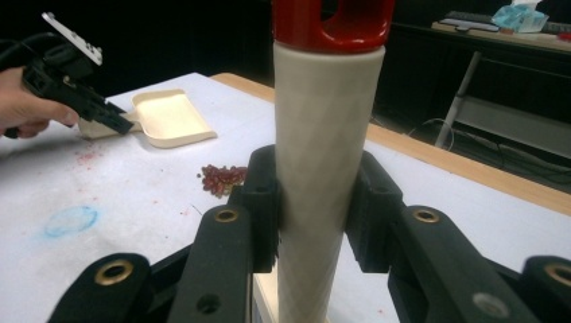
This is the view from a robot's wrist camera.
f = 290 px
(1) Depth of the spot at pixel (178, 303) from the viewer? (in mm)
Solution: 47 mm
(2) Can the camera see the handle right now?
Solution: yes
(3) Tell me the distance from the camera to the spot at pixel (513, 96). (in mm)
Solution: 1372 mm
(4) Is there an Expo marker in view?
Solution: no
